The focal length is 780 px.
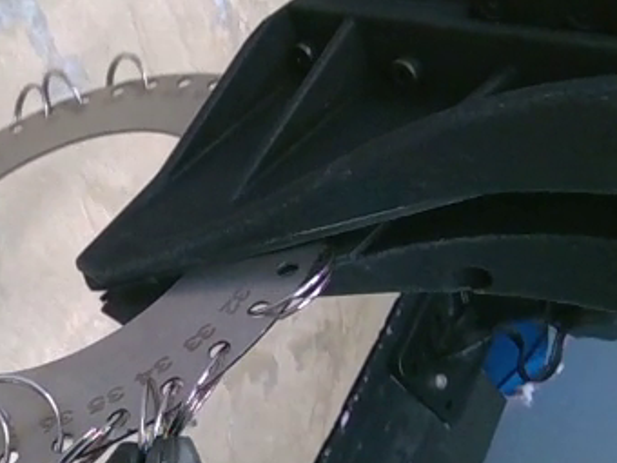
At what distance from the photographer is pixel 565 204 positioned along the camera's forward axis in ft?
0.506

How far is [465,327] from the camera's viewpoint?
0.533m

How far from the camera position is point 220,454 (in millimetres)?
405

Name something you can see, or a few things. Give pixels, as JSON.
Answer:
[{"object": "keyring", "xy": [15, 166]}, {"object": "small split ring", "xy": [176, 413]}]

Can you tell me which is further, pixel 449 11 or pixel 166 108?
pixel 166 108

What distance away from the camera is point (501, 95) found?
5.53 inches

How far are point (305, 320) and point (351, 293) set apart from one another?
29.1 centimetres

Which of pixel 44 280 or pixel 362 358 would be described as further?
pixel 362 358

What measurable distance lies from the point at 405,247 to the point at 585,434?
533 mm

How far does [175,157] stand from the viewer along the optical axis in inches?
7.10

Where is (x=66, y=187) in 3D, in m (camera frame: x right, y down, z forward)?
(-0.116, -0.021, 0.366)

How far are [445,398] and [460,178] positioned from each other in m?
0.395

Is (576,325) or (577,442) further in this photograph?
(577,442)

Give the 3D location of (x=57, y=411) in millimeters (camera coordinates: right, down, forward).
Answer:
(-47, 34, 140)

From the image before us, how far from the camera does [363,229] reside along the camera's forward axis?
0.540 feet

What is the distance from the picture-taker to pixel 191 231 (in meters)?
0.163

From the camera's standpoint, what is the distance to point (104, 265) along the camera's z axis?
0.542 ft

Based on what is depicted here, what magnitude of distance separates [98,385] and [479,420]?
0.440 m
